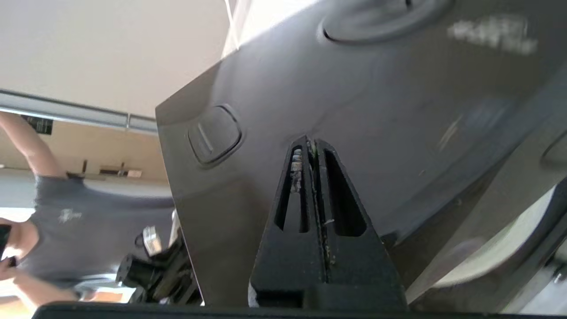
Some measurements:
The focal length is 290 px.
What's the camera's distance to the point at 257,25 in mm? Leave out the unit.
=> 920
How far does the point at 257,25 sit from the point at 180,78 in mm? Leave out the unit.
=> 361
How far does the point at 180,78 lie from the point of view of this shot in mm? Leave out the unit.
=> 1075
